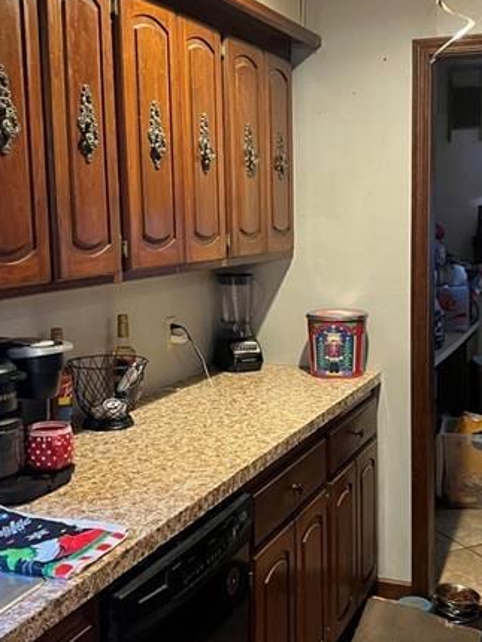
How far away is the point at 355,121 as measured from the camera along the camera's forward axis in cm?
318

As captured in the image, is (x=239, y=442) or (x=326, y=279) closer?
(x=239, y=442)

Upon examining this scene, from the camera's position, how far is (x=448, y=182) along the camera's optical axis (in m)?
5.47

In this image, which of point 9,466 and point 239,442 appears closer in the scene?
point 9,466

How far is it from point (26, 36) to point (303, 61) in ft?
5.43

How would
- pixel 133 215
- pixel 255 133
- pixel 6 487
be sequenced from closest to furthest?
pixel 6 487
pixel 133 215
pixel 255 133

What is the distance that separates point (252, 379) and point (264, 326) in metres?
0.38

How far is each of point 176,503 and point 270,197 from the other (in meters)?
1.52

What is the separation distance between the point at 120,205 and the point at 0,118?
48cm

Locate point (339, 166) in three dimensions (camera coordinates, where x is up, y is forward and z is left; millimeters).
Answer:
(580, 3224, -370)

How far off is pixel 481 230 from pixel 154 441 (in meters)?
3.66

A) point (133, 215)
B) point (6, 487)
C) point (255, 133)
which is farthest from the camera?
point (255, 133)

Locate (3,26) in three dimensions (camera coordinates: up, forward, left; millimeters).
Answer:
(581, 1704, 467)

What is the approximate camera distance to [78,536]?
1580 millimetres

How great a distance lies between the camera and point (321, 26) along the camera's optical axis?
3191mm

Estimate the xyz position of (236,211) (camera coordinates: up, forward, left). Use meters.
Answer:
(0.35, 2.78, 0.01)

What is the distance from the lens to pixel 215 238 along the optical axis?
8.65 feet

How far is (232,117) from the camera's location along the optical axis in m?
2.73

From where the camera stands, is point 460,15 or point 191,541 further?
point 460,15

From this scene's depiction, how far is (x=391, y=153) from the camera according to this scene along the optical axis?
313cm

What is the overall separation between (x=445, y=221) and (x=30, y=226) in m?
4.10

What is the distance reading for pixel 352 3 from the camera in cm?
314

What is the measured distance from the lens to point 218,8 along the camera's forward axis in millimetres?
2616
